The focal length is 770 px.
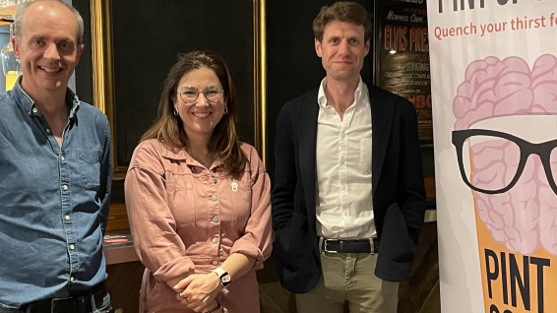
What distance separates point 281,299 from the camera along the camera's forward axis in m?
3.24

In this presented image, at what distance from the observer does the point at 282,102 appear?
406 cm

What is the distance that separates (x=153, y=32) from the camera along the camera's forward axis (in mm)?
3509

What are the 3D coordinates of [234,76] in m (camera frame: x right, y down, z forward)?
(-0.21, -0.39, 3.75)

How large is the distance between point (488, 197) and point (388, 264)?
422mm

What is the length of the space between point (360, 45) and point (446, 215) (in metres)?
0.68

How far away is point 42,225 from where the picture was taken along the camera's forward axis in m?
2.11

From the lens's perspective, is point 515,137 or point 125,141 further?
point 125,141

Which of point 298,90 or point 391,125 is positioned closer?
point 391,125

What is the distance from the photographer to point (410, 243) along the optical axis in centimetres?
273

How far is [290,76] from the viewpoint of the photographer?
4.06 meters

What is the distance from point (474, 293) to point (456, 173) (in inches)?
16.6

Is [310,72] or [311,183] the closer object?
[311,183]

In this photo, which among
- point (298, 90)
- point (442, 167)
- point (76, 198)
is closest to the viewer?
point (76, 198)

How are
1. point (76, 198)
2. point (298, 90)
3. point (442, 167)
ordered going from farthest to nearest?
point (298, 90), point (442, 167), point (76, 198)

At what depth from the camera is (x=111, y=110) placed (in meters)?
3.38

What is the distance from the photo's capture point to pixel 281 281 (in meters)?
2.84

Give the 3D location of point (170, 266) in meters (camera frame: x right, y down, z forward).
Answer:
(-0.32, 0.33, 2.33)

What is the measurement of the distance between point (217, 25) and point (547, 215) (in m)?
1.91

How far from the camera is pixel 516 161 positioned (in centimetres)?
250

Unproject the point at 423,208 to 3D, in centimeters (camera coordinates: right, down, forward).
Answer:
(53, 19, 280)

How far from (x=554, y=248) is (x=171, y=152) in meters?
1.26

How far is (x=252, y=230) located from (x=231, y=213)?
9cm
